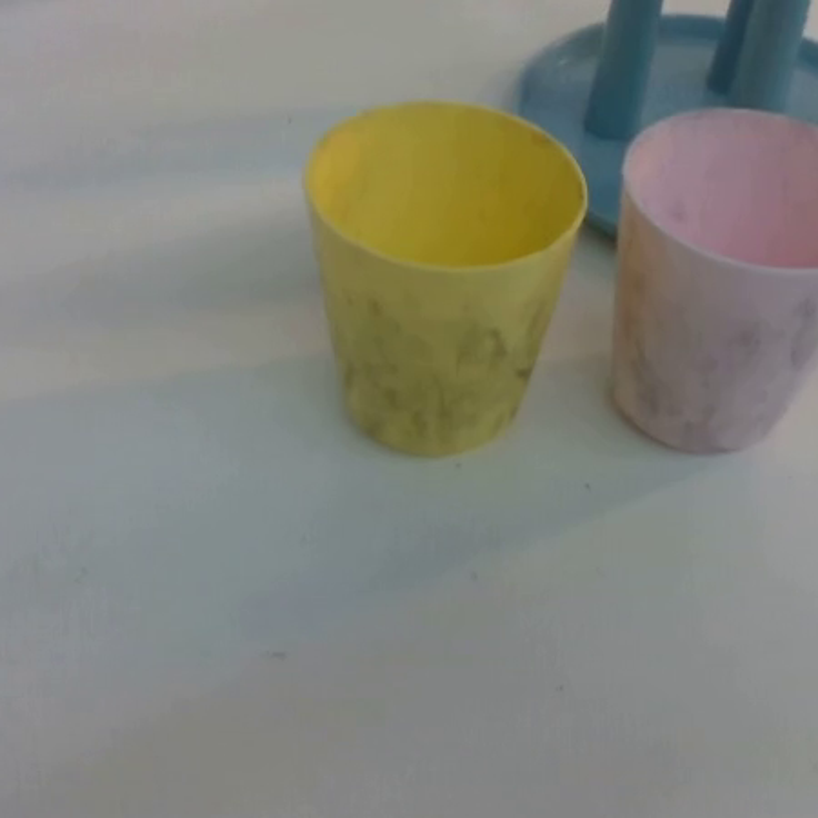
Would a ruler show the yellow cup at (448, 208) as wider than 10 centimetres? no
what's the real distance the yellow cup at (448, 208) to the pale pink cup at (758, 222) 9.6 centimetres
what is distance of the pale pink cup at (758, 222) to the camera 34.1 centimetres
